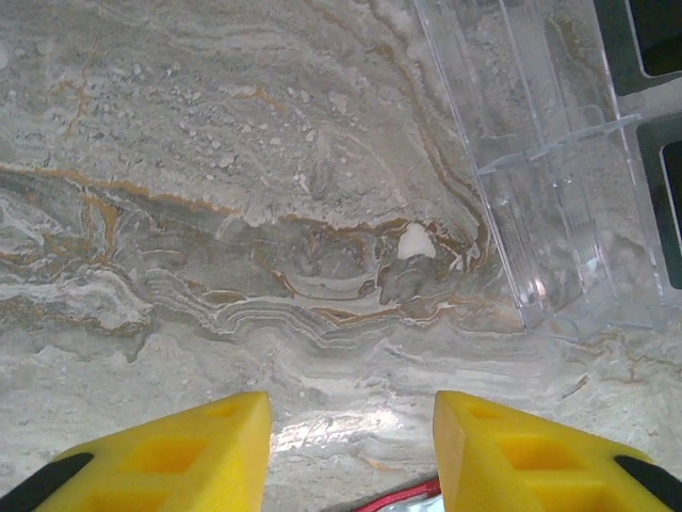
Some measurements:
Compared with the spot at [257, 384], is the spot at [542, 458] closer to the camera? Answer: Yep
Of the two, the spot at [315, 68] and the spot at [545, 316], which one is farther back? Answer: spot at [545, 316]
how far away is the spot at [542, 458] from the spot at [257, 384]
I need it in centimeters. Just the number. Answer: 13.5
Q: distance between the spot at [315, 68] and the spot at [327, 312] (centimeters)? Just the number. Answer: 10.8
